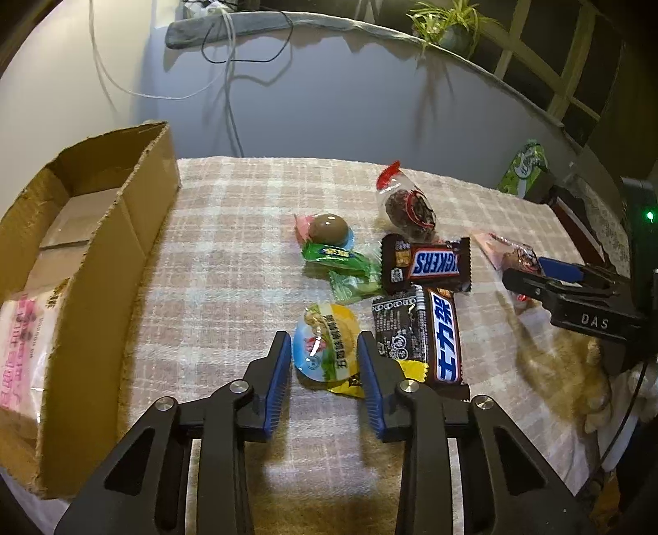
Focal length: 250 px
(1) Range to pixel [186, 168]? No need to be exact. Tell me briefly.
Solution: 9 inches.
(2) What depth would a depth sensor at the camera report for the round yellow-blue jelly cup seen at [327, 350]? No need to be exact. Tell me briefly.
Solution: It's about 5 inches away.
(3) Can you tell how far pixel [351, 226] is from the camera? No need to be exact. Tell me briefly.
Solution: The depth is 8 inches.
